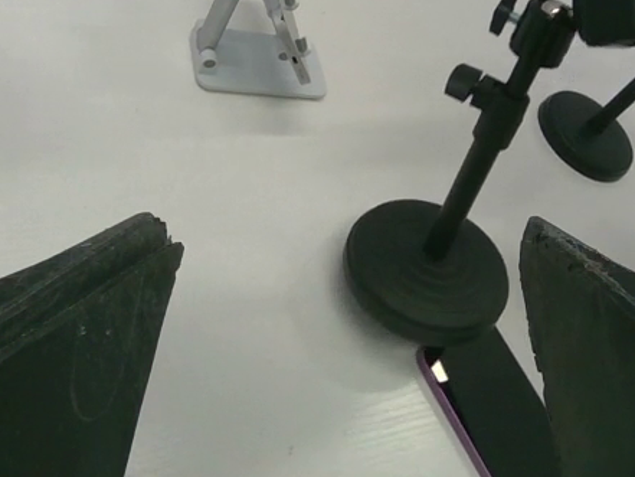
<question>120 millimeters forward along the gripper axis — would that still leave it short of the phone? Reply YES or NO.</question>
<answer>NO.</answer>
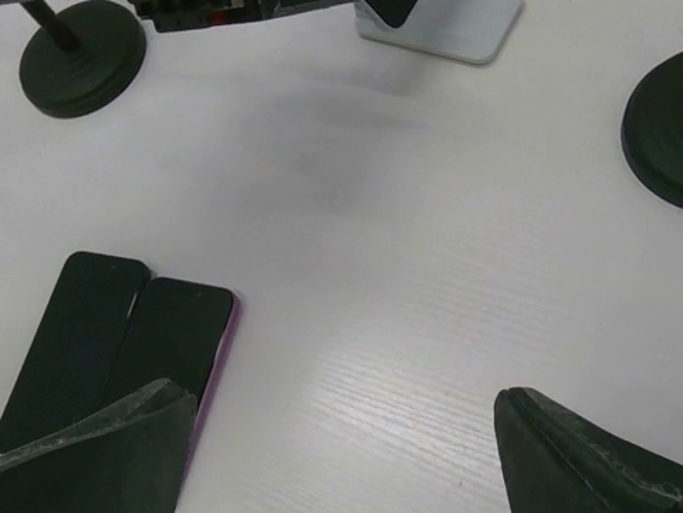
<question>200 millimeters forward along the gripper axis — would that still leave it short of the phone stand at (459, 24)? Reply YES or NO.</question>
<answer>YES.</answer>
